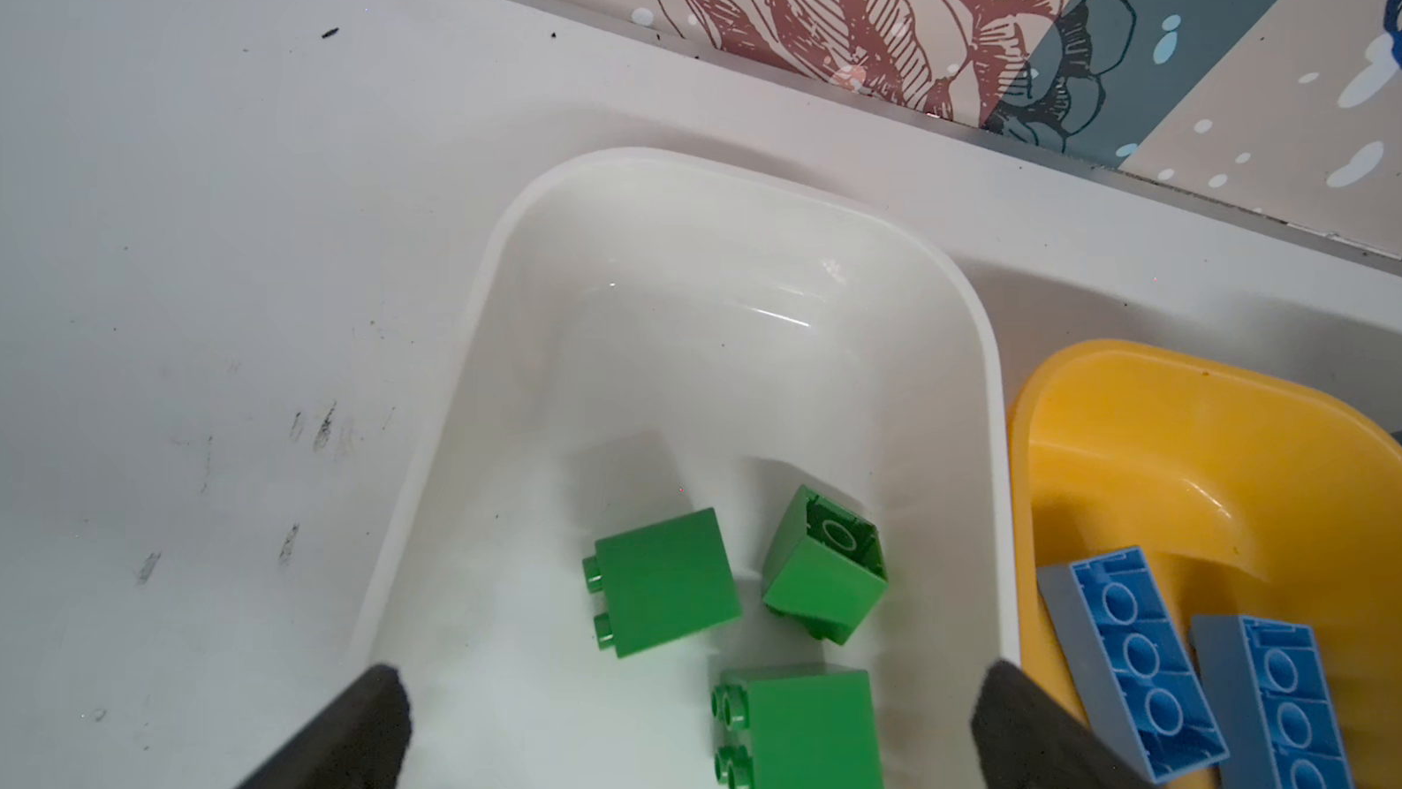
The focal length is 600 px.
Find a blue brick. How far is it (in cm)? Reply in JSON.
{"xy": [1135, 680], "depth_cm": 20.4}
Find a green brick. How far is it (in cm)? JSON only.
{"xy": [658, 570], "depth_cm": 17.9}
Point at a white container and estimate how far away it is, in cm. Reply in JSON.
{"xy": [723, 342], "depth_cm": 24.5}
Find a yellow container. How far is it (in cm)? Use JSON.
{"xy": [1283, 514], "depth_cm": 23.7}
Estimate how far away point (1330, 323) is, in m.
0.31
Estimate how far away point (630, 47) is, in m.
0.30
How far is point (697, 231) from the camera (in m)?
0.22
